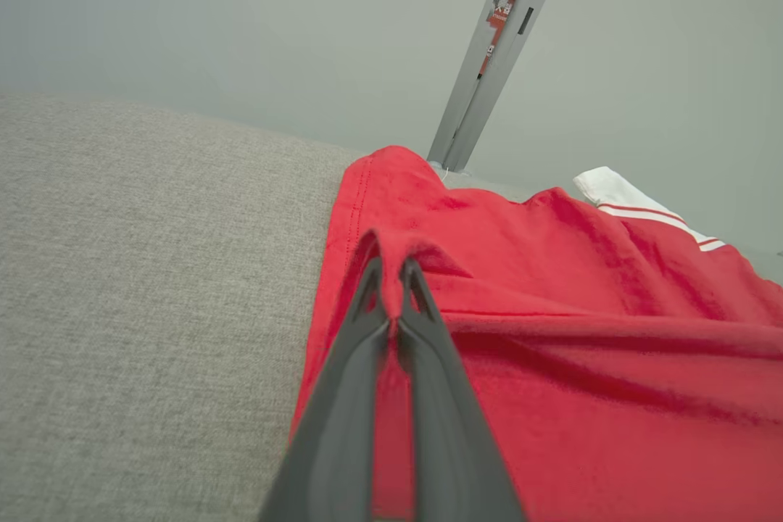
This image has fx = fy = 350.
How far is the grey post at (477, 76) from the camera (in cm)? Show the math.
Actual size ≈ 7.6 cm
Opposite edges: (460, 68), (502, 88)
Size in the image = √((502 - 460)² + (88 - 68)²) = 47 px
Depth = focal length · actual size / size in the image = 350 · 7.6 / 47 = 56.6 cm
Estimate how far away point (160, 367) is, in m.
0.124
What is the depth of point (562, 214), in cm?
28.4
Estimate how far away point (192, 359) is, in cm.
12.9
